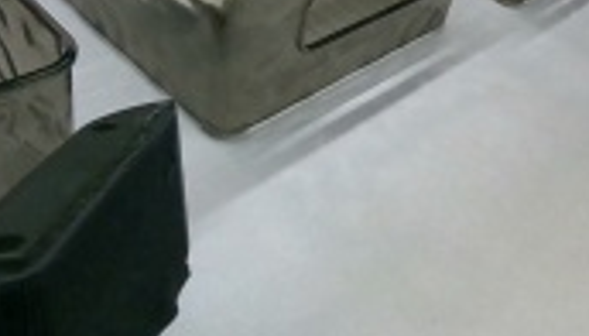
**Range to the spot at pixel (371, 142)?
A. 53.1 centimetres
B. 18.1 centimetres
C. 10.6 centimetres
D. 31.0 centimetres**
D

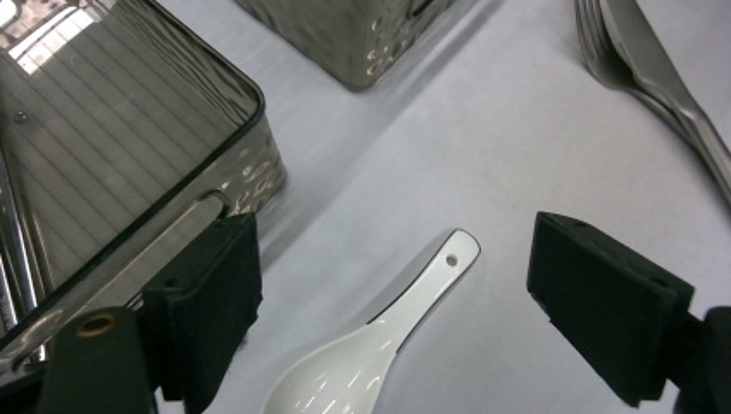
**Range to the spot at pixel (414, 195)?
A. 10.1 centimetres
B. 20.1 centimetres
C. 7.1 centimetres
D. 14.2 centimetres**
B

